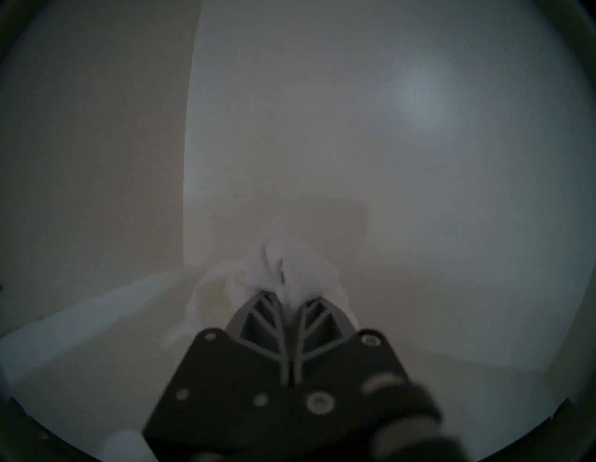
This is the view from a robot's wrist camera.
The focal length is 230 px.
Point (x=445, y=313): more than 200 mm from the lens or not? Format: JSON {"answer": true}
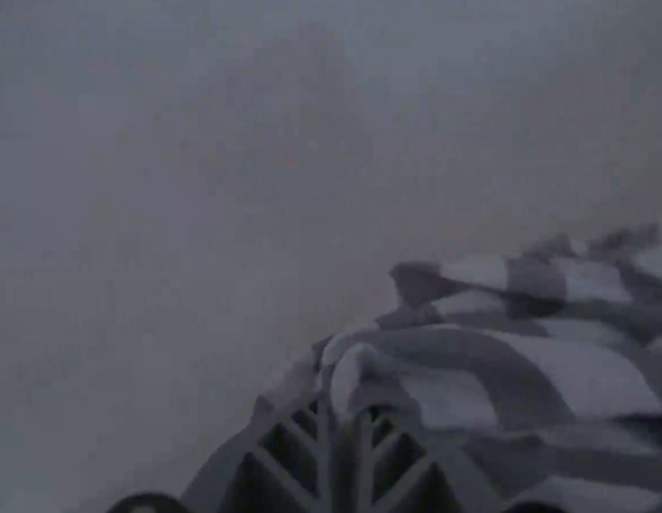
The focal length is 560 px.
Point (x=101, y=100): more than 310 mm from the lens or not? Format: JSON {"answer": true}
